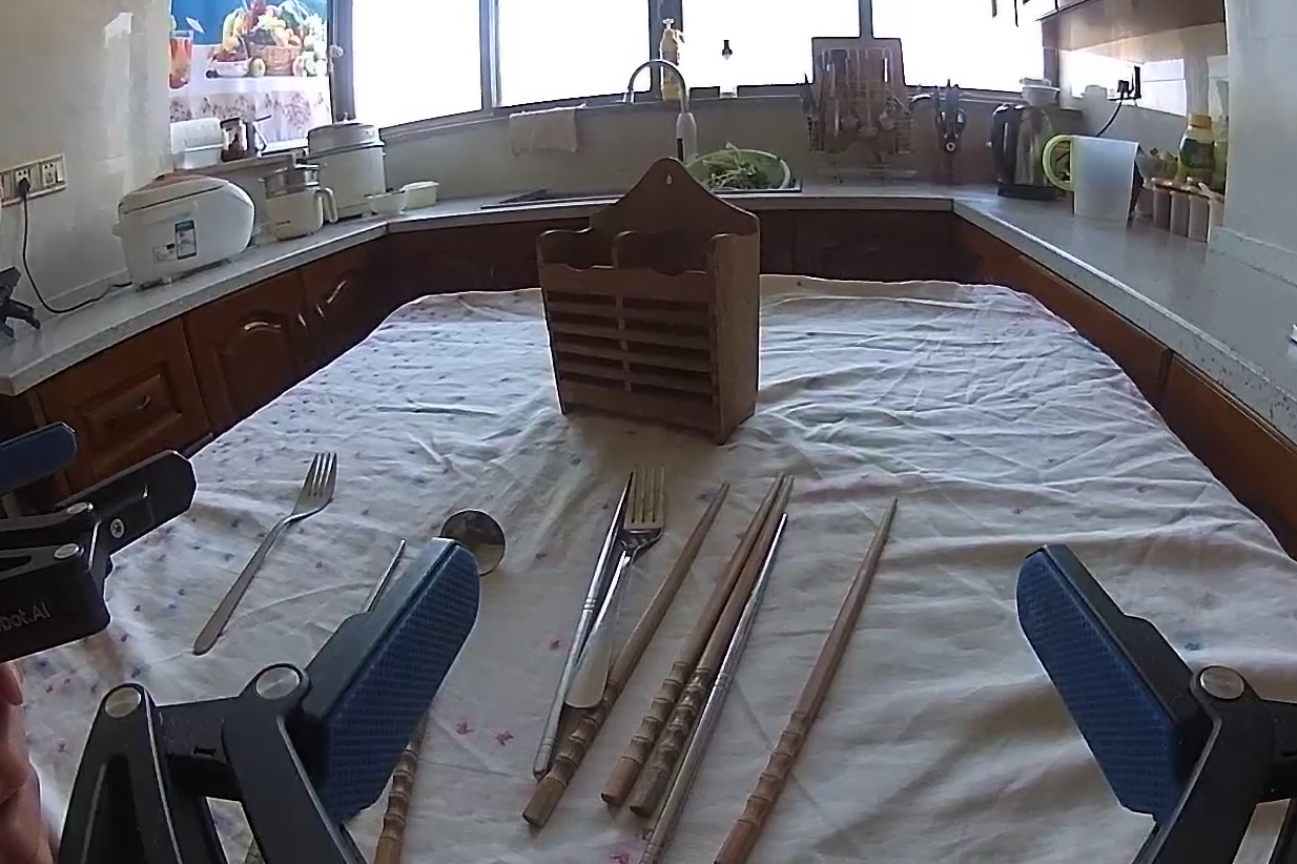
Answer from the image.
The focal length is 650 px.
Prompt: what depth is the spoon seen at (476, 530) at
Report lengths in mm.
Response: Depth: 307 millimetres.

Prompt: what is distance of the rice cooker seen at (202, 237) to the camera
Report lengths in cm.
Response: I'd say 102.3 centimetres.

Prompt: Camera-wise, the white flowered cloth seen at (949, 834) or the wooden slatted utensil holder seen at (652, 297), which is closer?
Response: The white flowered cloth.

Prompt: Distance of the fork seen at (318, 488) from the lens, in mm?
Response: The depth is 364 millimetres.

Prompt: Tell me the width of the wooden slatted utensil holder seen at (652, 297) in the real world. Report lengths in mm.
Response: Close to 157 millimetres.

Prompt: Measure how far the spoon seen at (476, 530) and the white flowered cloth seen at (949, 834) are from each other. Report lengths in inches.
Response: Around 10.2 inches, point to point.

